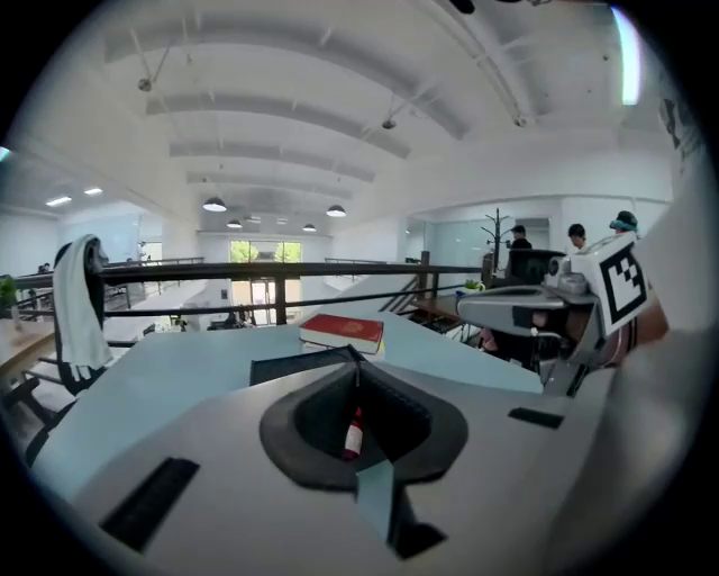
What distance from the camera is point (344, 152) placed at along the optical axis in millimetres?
3756

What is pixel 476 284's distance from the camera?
5.280ft

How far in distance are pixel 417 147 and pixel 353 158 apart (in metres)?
1.715

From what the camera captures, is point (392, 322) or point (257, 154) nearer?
point (392, 322)

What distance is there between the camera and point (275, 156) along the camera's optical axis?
3.487m

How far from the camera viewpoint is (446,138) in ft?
9.058

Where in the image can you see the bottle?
(354,434)

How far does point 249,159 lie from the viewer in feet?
11.021

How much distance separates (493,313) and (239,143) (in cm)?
528.1

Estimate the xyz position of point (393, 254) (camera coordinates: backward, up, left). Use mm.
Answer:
(-5034, 891, -1108)

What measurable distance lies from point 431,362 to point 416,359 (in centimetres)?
5.0

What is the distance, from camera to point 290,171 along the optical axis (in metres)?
4.299

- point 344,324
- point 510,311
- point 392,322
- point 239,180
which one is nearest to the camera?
point 510,311

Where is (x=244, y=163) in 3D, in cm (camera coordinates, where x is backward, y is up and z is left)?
(-348.7, 325.6, 305.1)

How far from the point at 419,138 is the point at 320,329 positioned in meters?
4.452

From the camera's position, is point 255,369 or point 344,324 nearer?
point 255,369

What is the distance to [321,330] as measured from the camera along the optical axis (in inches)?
23.04

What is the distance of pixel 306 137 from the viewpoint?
308.7cm
